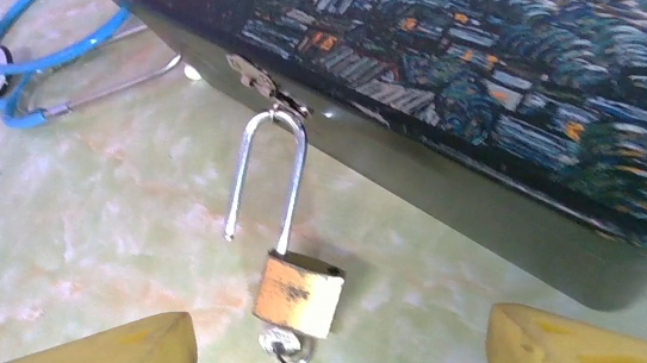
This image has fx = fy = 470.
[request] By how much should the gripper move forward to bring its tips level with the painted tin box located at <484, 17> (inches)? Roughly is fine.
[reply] Close to 2 in.
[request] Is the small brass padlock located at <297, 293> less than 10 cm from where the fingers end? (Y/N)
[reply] Y.
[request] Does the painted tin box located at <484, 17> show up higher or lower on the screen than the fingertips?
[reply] In the image, the painted tin box located at <484, 17> appears higher than the fingertips.
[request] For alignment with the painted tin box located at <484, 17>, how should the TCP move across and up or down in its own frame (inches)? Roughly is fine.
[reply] It's 1 in to the right and 2 in up.
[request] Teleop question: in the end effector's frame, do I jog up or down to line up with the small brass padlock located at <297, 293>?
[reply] Shift down.
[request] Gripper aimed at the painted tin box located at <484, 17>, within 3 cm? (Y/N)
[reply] N.
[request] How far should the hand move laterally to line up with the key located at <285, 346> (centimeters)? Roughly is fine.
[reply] Around 2 cm to the left.
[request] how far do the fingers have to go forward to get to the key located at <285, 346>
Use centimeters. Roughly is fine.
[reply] Approximately 6 cm.
